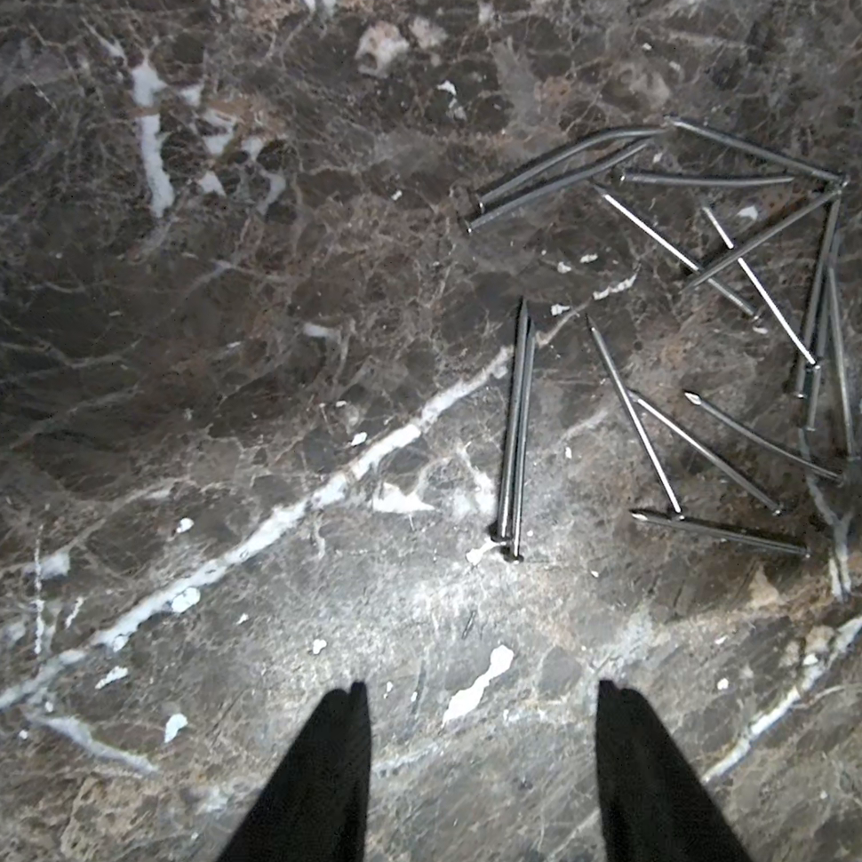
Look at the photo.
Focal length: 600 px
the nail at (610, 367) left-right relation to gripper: right
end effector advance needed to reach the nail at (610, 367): 4.8 inches
